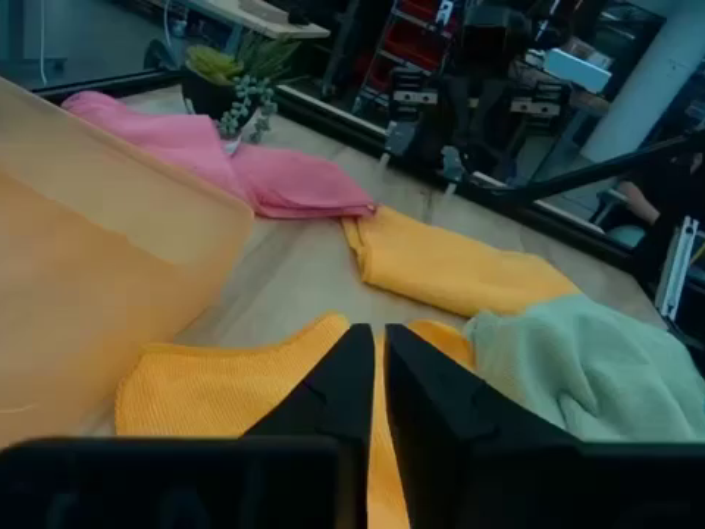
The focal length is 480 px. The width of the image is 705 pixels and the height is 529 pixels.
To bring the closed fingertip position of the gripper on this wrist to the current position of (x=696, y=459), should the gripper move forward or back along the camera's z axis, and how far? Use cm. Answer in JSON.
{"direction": "back", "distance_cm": 7.4}

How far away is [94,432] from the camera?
0.695ft

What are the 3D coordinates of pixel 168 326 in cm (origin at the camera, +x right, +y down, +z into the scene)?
(-10.5, 3.5, 26.6)

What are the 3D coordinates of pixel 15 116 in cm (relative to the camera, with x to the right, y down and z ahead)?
(-25.8, -11.3, 35.6)

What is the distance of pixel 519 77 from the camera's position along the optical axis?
0.491m

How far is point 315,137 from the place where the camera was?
712mm

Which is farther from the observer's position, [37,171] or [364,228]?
[364,228]

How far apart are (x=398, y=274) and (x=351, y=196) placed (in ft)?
0.396

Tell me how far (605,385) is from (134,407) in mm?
295

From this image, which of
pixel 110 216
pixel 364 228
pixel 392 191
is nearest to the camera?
pixel 110 216

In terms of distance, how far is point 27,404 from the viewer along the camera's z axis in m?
0.199

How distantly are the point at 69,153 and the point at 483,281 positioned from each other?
360 millimetres

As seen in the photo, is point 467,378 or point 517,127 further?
point 517,127

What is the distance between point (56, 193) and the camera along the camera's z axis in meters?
0.330

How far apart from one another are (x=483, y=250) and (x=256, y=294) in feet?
0.912

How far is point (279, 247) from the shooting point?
39.2cm

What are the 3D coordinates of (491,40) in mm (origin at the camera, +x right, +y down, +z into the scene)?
(139, -225, 481)

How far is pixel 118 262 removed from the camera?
30.0cm

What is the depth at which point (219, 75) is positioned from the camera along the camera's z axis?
0.559 meters

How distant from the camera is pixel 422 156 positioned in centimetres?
73.7

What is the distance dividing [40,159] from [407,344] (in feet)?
1.179

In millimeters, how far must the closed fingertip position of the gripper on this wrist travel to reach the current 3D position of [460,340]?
260

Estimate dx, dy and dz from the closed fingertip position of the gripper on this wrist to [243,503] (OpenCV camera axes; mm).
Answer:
(-16, -2, -74)

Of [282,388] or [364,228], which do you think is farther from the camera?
[364,228]

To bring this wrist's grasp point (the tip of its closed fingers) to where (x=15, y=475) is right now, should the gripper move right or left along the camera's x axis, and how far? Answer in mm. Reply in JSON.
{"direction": "left", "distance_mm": 32}

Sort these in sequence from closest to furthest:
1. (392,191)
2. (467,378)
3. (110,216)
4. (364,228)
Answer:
1. (467,378)
2. (110,216)
3. (364,228)
4. (392,191)

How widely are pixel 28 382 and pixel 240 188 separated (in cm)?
24.5
